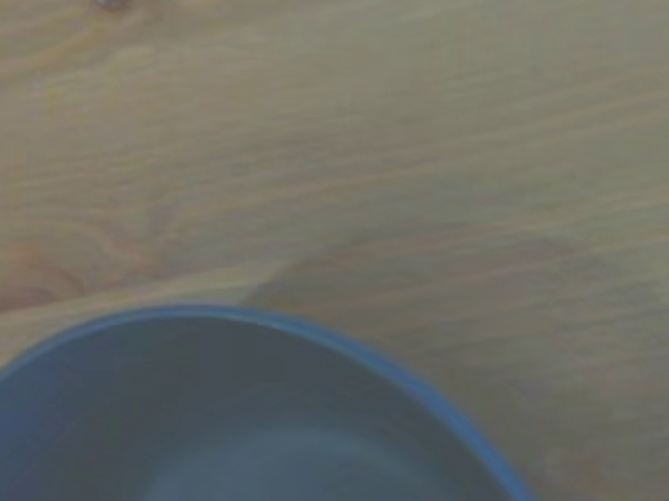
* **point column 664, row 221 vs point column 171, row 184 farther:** point column 171, row 184
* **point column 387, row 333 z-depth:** 0.220 metres
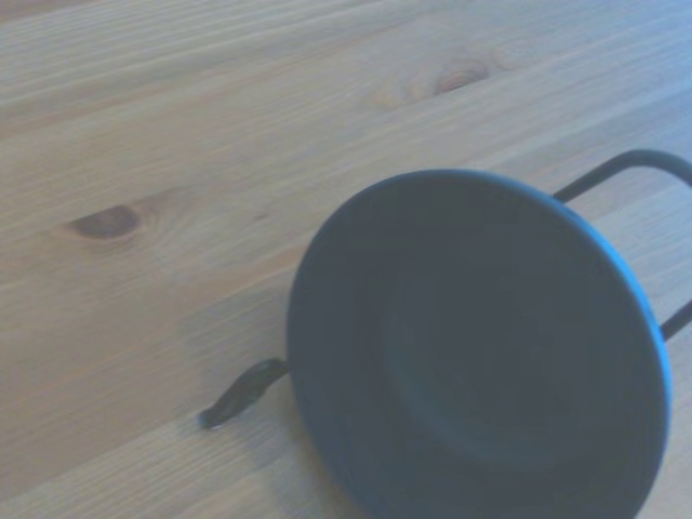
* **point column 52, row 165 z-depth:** 0.286 metres
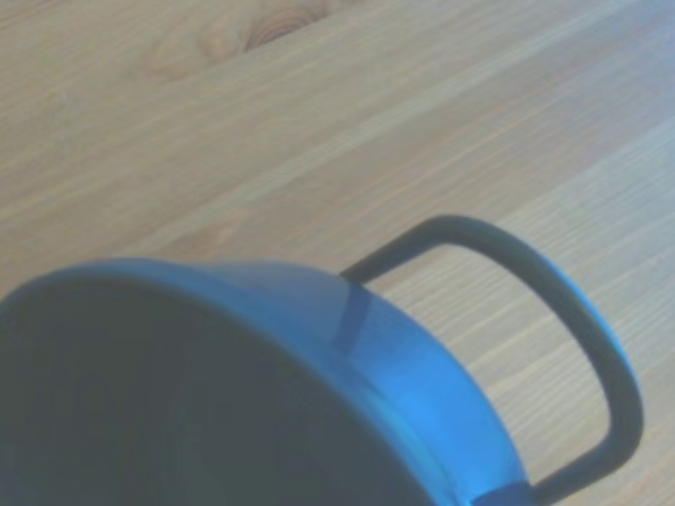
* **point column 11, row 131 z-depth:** 0.245 metres
